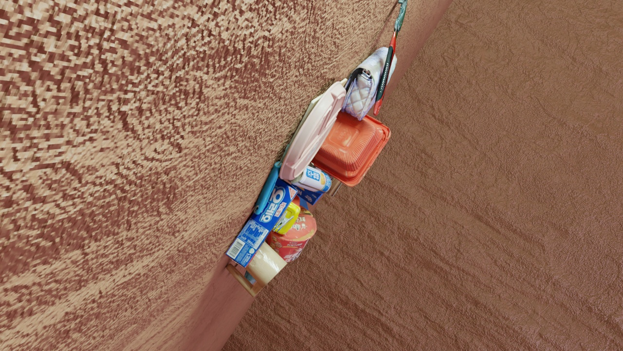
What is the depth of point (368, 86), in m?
1.052
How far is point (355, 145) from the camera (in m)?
1.073
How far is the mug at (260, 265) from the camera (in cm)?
109.6
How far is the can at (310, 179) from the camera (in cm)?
106.5
